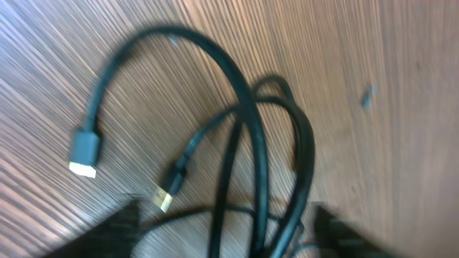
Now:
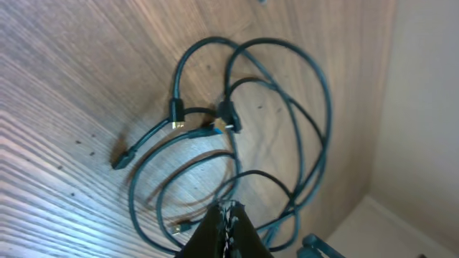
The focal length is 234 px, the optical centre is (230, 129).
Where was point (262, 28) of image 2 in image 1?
[357, 130]
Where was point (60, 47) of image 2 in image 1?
[151, 155]
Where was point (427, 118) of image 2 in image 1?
out of view
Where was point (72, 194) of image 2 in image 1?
out of view
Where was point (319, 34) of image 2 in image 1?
[420, 133]
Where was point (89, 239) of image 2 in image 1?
out of view
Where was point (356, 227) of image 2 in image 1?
out of view
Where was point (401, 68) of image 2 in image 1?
out of view
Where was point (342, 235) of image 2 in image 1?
out of view
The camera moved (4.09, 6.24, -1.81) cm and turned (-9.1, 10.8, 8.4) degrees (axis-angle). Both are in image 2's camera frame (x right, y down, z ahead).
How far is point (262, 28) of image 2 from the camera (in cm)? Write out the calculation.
In image 1: (357, 130)
Lens distortion: small
Corrected for the turn = (357, 130) rotated by (9.1, -10.8, -8.4) degrees = (303, 80)
Shift in y = 80 - 28 = 52 px
Pixels from centre = 80 - 129 = -49 px
Depth = (focal length × move down - pixels from centre × move ahead) / shift = (234 × 6.24 - (-49) × (-1.81)) / 52 = (1460.16 - 88.69) / 52 = 1371.47 / 52 = 26.4 cm
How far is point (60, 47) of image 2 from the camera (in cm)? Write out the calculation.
In image 1: (151, 155)
Lens distortion: small
Corrected for the turn = (151, 155) rotated by (9.1, -10.8, -8.4) degrees = (101, 134)
Shift in y = 134 - 47 = 87 px
Pixels from centre = 134 - 129 = 5 px
Depth = (focal length × move down - pixels from centre × move ahead) / shift = (234 × 6.24 - 5 × (-1.81)) / 87 = (1460.16 - (-9.05)) / 87 = 1469.21 / 87 = 16.9 cm
